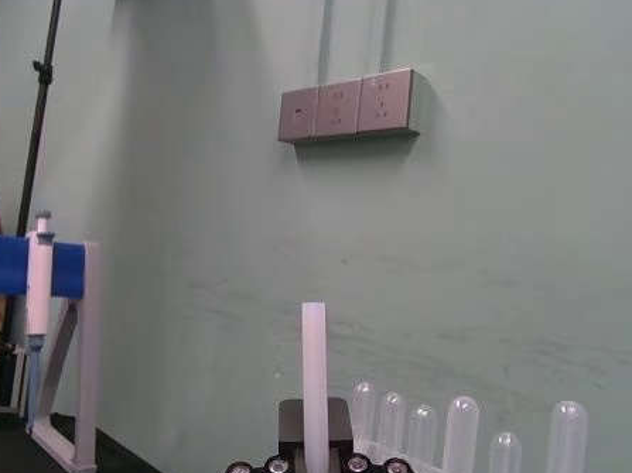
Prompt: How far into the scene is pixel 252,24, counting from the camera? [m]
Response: About 1.09 m.

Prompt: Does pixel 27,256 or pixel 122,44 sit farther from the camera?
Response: Pixel 122,44.

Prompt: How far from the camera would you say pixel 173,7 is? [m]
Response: About 1.30 m.

